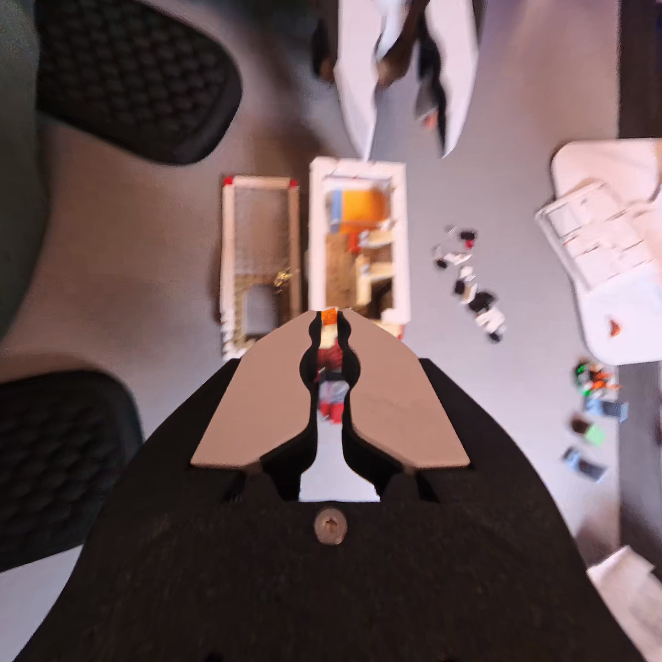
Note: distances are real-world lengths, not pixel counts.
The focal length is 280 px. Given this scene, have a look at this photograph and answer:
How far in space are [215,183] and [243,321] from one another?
0.13 m

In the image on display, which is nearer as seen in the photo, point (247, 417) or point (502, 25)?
point (247, 417)

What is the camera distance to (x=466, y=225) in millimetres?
268

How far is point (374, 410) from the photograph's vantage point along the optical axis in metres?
0.08

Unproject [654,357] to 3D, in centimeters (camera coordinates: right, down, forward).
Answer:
(31.0, 2.6, 26.6)

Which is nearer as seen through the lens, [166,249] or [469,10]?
[469,10]

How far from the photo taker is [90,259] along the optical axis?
0.23 metres

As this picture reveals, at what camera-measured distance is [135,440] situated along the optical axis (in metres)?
0.21

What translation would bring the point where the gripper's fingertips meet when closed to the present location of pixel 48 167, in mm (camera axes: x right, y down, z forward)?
(-240, -131, 93)

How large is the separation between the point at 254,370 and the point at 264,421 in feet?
0.07

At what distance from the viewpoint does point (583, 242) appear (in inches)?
10.61

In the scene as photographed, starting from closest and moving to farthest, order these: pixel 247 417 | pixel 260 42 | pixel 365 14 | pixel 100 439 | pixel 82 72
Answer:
pixel 247 417 < pixel 365 14 < pixel 100 439 < pixel 82 72 < pixel 260 42

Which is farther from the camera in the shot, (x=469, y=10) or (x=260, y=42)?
(x=260, y=42)

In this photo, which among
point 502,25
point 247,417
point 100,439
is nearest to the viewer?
point 247,417

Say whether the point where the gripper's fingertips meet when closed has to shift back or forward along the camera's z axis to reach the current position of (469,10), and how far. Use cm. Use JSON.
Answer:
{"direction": "forward", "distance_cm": 2.6}

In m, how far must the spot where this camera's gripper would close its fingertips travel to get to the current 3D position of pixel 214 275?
0.14

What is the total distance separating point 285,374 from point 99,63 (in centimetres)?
32.9

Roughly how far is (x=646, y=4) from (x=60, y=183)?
64.7 centimetres

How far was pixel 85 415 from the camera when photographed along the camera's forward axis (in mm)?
203

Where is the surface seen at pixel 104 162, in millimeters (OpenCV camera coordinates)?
(-197, -147, 242)

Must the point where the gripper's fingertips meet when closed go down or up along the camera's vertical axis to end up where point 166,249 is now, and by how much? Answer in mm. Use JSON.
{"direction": "up", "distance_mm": 62}

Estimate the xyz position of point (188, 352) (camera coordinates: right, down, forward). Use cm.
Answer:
(-11.9, 1.8, 23.2)

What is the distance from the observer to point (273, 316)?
0.24 metres

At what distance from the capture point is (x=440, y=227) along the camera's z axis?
0.870ft

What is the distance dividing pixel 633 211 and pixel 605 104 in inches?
5.01

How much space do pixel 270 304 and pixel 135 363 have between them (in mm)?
119

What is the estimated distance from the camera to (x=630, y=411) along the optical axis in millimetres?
262
